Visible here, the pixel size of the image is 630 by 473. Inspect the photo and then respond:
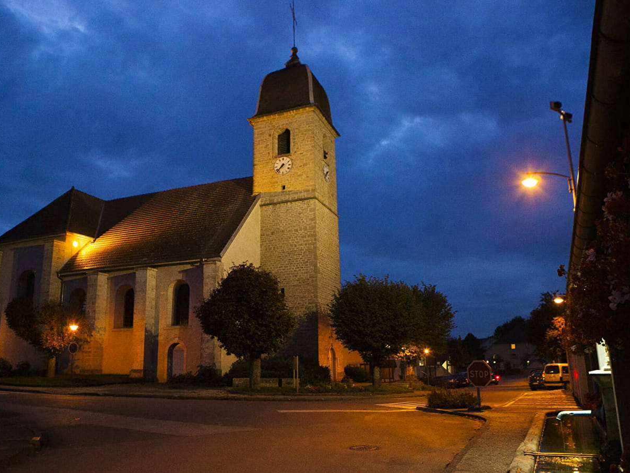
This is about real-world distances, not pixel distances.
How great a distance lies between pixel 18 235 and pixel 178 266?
15.2 metres

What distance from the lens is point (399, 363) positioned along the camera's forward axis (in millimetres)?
42269

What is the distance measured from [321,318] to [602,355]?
2061 cm

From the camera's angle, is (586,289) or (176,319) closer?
(586,289)

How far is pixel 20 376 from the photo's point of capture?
3135 centimetres

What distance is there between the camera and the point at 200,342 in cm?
2858

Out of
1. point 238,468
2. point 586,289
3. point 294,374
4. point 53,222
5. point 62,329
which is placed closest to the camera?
point 586,289

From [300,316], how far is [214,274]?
6037mm

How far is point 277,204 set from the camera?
110 feet

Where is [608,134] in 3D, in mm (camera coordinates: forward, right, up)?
(4062, 2350, 815)

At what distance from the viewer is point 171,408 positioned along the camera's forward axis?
54.5 ft

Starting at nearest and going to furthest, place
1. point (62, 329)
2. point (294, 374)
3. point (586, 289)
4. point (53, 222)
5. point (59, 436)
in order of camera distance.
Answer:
point (586, 289) → point (59, 436) → point (294, 374) → point (62, 329) → point (53, 222)

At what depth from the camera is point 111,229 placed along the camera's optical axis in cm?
3724

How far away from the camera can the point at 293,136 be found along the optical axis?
34.3 metres

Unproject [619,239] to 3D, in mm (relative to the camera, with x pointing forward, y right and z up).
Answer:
(3714, 2229, -25)

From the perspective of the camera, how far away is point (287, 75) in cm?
3581

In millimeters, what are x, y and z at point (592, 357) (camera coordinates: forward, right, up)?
(12510, 6854, -2980)

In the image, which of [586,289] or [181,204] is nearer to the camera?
[586,289]

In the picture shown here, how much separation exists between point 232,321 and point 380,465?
54.1 feet

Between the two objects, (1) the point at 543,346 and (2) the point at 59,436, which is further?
(1) the point at 543,346

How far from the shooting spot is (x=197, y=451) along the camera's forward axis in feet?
28.9

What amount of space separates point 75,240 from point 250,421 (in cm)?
2822

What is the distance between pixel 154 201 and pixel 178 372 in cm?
1444
